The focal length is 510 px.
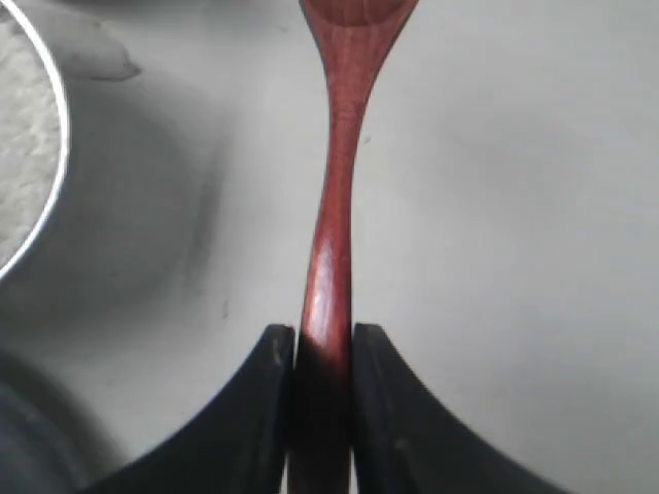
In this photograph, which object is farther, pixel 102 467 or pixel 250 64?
pixel 250 64

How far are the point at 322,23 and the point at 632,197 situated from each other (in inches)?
10.51

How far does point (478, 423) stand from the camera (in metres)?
0.259

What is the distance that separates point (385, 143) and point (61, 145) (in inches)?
6.14

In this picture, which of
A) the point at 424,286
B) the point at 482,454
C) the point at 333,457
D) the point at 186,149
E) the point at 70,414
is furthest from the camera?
the point at 424,286

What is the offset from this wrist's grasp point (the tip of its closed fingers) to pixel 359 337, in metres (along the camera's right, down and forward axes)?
(0.007, -0.008, -0.012)

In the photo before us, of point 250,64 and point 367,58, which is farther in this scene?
point 250,64

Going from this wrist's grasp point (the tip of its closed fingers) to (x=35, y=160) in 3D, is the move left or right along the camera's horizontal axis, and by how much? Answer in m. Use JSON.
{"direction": "left", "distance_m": 0.095}

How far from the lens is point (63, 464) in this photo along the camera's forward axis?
193 millimetres

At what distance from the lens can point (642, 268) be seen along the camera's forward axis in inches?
12.06

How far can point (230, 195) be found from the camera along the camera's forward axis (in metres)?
0.241

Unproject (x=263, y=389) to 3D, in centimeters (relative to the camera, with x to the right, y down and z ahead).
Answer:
(-1.1, 2.8, 8.6)

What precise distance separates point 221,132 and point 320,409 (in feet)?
0.569

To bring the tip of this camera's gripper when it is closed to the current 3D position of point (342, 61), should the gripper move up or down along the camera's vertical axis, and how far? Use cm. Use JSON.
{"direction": "up", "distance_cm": 7.2}

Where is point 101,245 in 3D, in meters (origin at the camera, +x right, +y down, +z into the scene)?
(-0.098, 0.008, 0.221)

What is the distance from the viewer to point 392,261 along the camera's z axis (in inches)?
10.23

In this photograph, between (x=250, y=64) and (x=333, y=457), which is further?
(x=250, y=64)

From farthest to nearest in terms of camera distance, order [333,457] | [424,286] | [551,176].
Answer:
[551,176] > [424,286] > [333,457]

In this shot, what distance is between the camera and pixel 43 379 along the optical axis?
208mm

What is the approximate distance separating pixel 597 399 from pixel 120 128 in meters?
0.284

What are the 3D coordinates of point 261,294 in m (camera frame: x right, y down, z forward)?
(-0.031, 0.032, 0.238)

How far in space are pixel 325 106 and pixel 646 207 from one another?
21.0cm

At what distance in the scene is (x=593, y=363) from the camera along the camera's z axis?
0.934 feet

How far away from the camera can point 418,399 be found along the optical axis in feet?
0.275

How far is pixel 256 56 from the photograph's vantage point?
0.839ft

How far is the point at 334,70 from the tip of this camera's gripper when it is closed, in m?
0.070
